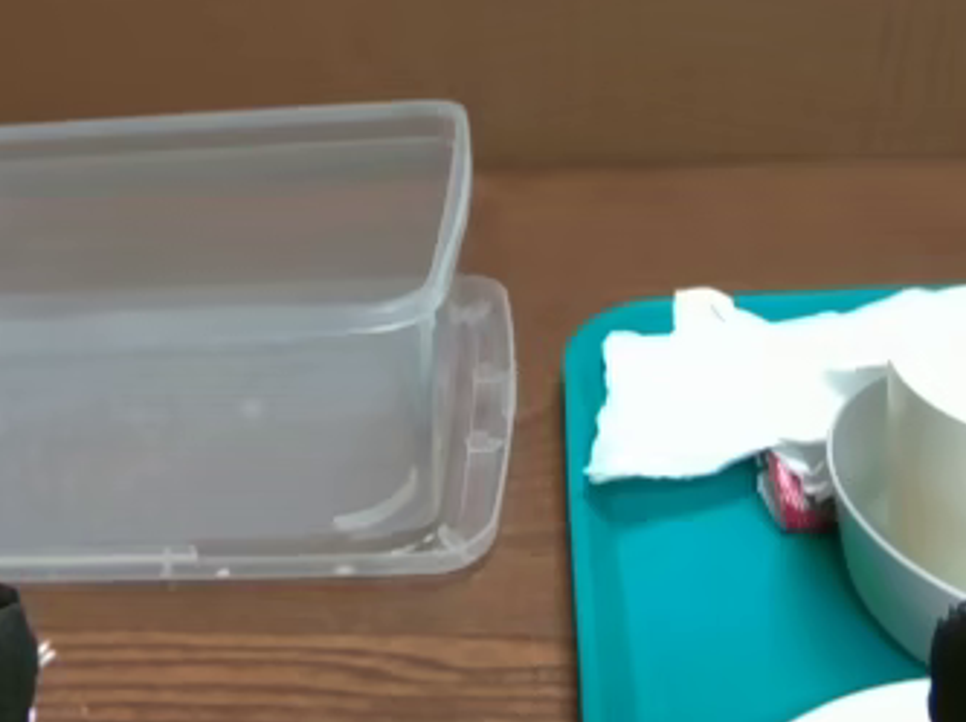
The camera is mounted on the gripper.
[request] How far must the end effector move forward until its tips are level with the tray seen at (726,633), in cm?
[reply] 14.4
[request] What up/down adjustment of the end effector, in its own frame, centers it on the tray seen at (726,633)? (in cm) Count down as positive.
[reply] 14.6
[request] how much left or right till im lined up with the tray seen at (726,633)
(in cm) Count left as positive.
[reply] -7.3
